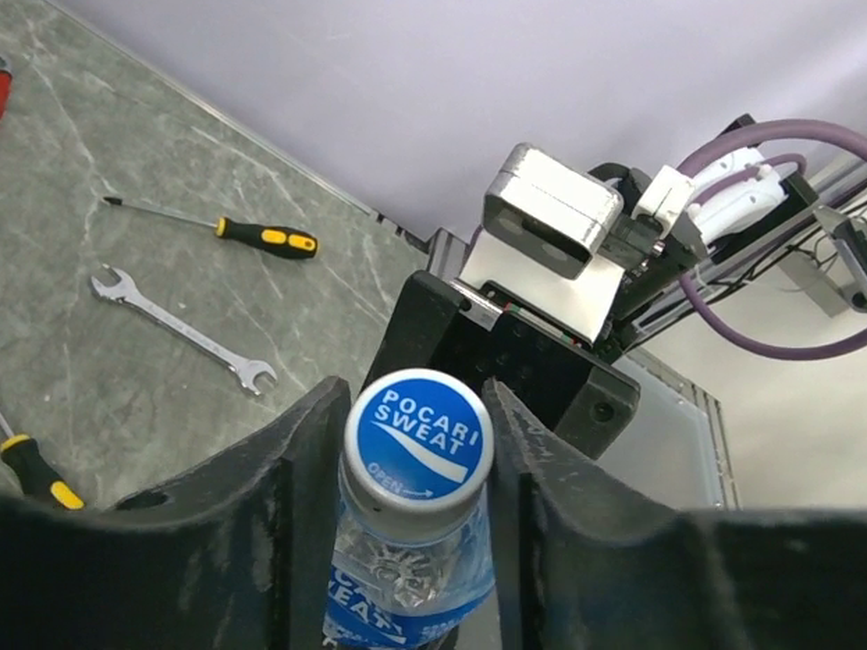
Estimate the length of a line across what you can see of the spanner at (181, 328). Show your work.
Physical size ≈ 13.9 cm
Edges: (113, 285), (258, 376)
Size in pixels = √((258 − 113)² + (376 − 285)²) = 171 px
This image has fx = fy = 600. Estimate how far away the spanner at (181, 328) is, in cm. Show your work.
Depth = focal length × physical size ÷ size in pixels = 600 × 13.9 ÷ 171 = 48.8 cm
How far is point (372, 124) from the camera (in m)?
0.721
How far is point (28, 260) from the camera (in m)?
0.466
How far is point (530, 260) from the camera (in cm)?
23.0
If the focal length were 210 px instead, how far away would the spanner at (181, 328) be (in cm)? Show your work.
Depth = focal length × physical size ÷ size in pixels = 210 × 13.9 ÷ 171 = 17.1 cm
